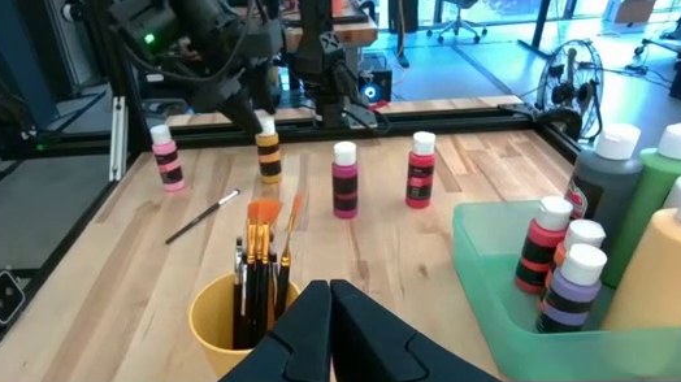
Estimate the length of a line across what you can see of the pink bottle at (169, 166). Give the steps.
Physical span ≈ 9.9 cm
Opposite edges: (157, 126), (177, 190)
Span in pixels = sqrt((177 - 157)^2 + (190 - 126)^2) = 67 px
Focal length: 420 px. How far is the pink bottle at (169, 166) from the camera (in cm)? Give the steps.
Distance from the camera = focal length * physical span / span in pixels = 420 * 9.9 / 67 = 62.1 cm
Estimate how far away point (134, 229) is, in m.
0.579
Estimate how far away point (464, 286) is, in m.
0.437
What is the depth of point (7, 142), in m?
0.793
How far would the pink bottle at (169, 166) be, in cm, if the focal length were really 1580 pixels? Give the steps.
Distance from the camera = focal length * physical span / span in pixels = 1580 * 9.9 / 67 = 233.5 cm
